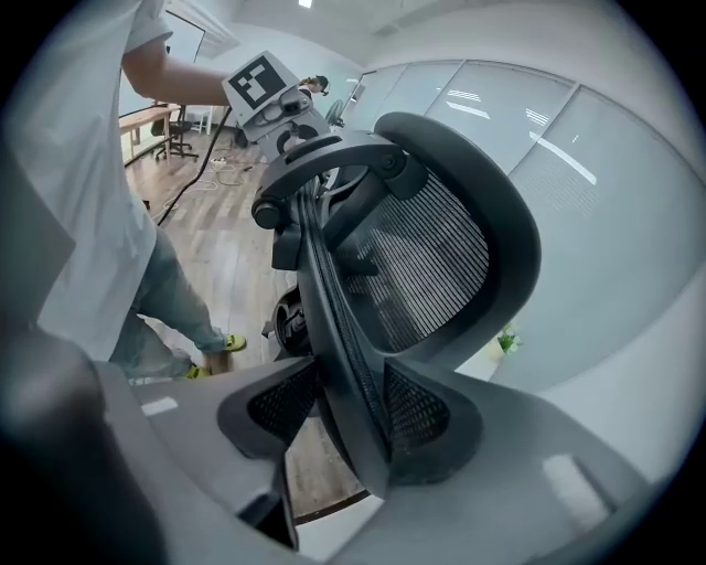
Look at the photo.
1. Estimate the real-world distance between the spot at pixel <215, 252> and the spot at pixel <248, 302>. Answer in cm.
About 49.5 cm.
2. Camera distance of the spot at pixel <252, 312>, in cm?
It's 93.2 cm away.
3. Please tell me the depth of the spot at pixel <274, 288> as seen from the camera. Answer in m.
The camera is 1.093 m from the spot at pixel <274, 288>.
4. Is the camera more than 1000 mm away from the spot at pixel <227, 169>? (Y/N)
Y.
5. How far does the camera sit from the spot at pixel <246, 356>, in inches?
Around 30.8 in.
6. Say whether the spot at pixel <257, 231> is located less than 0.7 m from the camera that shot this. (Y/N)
N.
